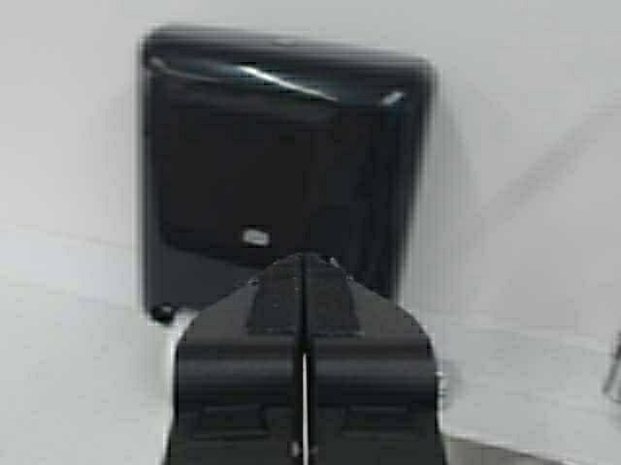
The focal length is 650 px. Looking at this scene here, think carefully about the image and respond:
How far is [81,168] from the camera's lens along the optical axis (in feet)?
2.862

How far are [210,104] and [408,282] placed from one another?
1.160 feet

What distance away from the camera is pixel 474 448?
781mm

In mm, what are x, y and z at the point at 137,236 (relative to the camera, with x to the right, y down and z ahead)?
(-239, -19, 891)

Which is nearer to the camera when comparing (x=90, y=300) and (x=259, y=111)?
(x=259, y=111)

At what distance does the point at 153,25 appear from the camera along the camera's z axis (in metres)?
0.767

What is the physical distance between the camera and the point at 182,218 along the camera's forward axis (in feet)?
2.245

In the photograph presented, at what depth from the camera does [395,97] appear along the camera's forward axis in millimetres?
618

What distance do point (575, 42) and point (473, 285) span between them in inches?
12.15

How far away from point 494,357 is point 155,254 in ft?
1.493

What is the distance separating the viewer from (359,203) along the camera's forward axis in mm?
644

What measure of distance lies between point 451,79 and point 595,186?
0.208m

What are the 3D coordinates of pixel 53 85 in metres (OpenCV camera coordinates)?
(-0.331, -0.213, 0.831)

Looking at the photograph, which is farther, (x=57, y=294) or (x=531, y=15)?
(x=57, y=294)

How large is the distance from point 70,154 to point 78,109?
0.065 meters

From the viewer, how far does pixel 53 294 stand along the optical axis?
954 millimetres

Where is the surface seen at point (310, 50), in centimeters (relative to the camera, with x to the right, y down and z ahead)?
(0.0, -20.3, 65.4)

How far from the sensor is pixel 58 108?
844 millimetres

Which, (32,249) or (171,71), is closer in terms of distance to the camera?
(171,71)

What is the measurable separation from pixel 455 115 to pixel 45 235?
59.7cm

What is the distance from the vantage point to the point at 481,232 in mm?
793
